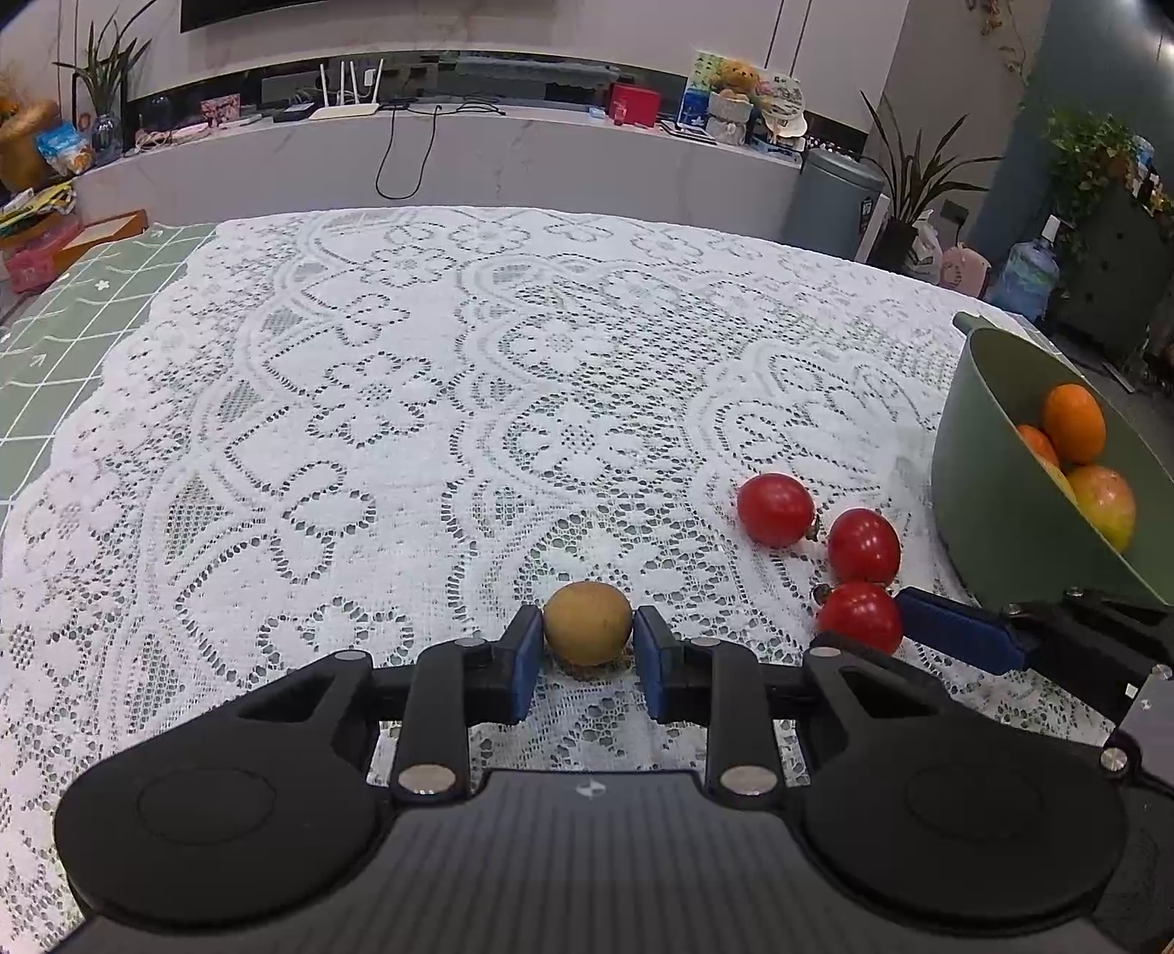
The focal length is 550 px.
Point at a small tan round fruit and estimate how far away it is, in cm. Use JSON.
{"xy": [585, 617], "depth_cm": 14.7}
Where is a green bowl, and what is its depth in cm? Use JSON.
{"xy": [1017, 541], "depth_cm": 16.2}
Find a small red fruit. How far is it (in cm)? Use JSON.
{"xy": [858, 610], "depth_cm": 16.3}
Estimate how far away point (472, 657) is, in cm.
10.8
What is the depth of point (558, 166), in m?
1.389
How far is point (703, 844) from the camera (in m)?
0.050
